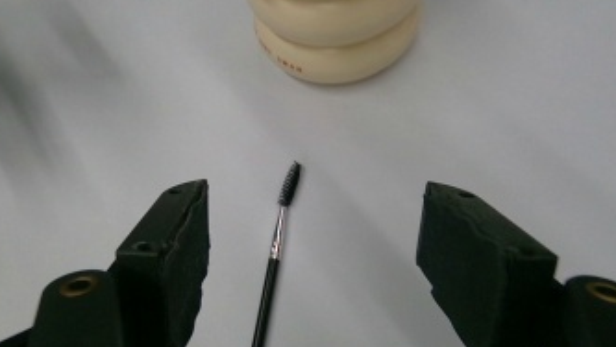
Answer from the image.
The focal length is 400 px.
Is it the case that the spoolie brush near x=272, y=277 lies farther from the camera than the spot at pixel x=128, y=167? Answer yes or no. no
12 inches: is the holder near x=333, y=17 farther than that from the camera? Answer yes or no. no
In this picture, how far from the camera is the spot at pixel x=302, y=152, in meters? 0.24 meters from the camera.
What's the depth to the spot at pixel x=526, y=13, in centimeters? It's 26 centimeters away.
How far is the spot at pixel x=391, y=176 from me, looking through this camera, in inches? Depth: 9 inches.
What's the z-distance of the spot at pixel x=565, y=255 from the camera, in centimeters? It's 20 centimeters away.
